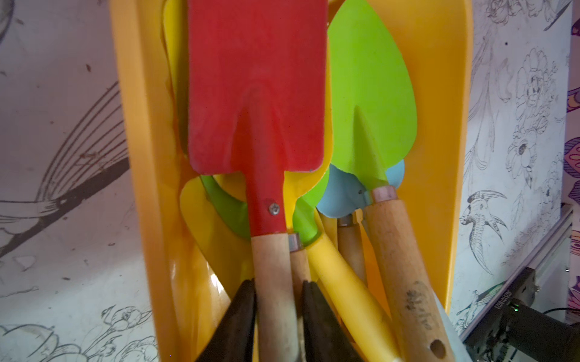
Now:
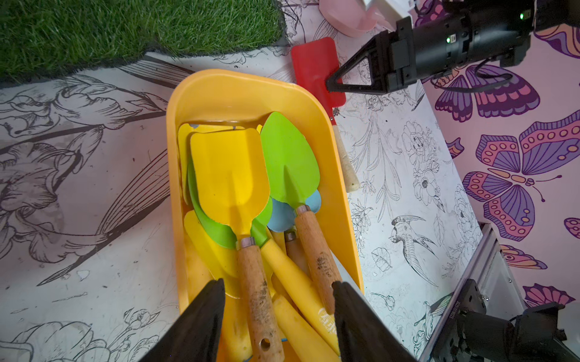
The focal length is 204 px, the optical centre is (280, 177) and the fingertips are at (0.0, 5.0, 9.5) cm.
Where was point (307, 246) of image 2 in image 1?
[388, 262]
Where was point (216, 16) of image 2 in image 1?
out of view
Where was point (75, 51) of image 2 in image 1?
out of view
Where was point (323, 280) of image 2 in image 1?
[415, 331]
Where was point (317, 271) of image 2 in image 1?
[405, 311]
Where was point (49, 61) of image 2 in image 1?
out of view
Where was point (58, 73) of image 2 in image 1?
out of view
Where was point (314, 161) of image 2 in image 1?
[410, 105]
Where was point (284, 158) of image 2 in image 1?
[357, 93]
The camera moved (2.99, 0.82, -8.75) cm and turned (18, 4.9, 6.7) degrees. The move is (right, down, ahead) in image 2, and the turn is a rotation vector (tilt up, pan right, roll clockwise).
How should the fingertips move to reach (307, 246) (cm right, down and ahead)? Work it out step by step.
Match in image 1: (388, 262)
Lens distortion: small
Without the rotation = (388, 262) rotated by (-18, -4.9, -6.7) degrees = (399, 329)
Shift in x = 399 - 307 = 92 px
Pixels from centre = 399 - 280 = 119 px
Depth = (focal length * move right - pixels from centre * move ahead) / shift = (204 * 2.99 - 119 * (-8.75)) / 92 = (609.96 - (-1041.25)) / 92 = 1651.21 / 92 = 17.9 cm
Right of the camera ~ 2.3 cm
Down from the camera ~ 5.7 cm
From the fingertips = (right, down, depth) - fingertips = (2.3, 5.7, 17.9) - (0.0, 5.0, 9.5) = (2.3, 0.7, 8.4) cm
Would closing now pinch that exact spot? no
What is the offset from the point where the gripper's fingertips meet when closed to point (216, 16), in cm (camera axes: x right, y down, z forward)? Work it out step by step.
Match in image 1: out of view, so can't triangulate
Estimated depth ~ 22.8 cm
Right of the camera ~ -7.2 cm
Down from the camera ~ -16.9 cm
From the fingertips = (right, down, depth) - fingertips = (-7.2, -16.9, 22.8) - (0.0, 5.0, 9.5) = (-7.2, -21.9, 13.3) cm
Would closing now pinch that exact spot? no
